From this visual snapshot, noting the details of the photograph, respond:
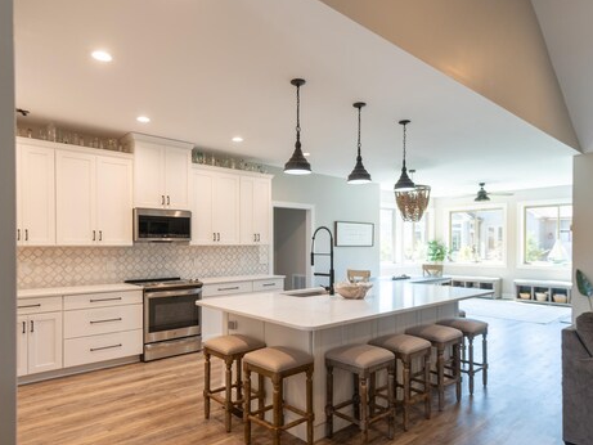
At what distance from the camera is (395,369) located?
2.94 meters

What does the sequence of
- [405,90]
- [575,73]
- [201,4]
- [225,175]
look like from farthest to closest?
[225,175]
[575,73]
[405,90]
[201,4]

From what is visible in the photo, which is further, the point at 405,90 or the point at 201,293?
the point at 201,293

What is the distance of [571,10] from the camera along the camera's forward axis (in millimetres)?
4038

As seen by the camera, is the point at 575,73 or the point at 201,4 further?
the point at 575,73

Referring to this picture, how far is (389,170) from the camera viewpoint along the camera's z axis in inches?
273

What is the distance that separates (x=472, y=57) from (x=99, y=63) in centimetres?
295

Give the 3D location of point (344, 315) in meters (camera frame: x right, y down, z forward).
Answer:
(0.33, 0.65, 2.71)

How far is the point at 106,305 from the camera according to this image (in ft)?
14.5

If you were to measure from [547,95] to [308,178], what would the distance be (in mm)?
3835

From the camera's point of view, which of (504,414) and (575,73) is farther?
(575,73)

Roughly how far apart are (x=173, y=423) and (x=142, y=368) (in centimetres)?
161

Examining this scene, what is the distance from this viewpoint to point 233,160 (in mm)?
6179

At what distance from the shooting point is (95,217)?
464 centimetres

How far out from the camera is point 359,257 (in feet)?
26.8

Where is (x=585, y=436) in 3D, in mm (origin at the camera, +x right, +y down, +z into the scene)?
(1891, 1400, 2456)

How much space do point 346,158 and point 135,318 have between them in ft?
12.1

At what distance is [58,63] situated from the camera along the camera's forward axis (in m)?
3.06

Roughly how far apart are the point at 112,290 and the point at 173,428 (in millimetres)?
2033

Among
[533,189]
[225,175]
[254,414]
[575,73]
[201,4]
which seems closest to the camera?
[201,4]

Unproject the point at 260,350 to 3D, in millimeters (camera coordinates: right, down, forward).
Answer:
(-255, 915, 2793)

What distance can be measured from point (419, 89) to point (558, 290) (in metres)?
7.85

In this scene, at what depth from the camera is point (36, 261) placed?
14.7 feet
